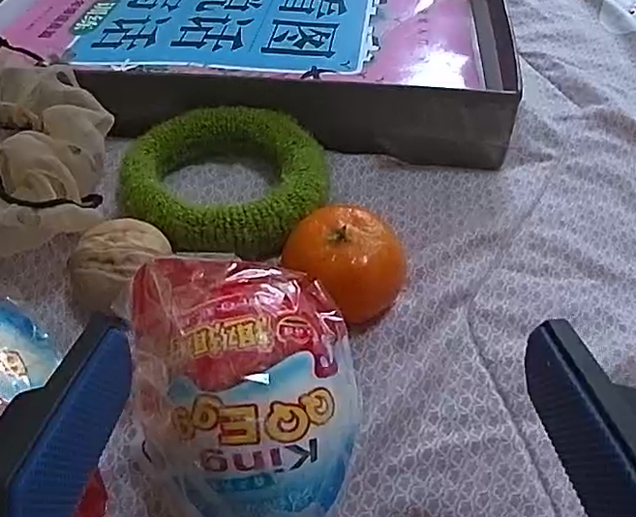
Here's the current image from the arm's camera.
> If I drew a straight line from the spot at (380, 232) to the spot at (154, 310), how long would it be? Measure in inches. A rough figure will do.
Around 3 inches
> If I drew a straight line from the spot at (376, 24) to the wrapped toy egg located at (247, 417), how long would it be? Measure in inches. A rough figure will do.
Around 10 inches
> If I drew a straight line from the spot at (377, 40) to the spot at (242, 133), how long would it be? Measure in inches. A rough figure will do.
Around 4 inches
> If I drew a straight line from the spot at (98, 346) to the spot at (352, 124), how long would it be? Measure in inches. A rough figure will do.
Around 6 inches
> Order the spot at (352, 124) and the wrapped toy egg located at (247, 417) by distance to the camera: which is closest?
The wrapped toy egg located at (247, 417)
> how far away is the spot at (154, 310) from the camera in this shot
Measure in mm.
Around 139 millimetres
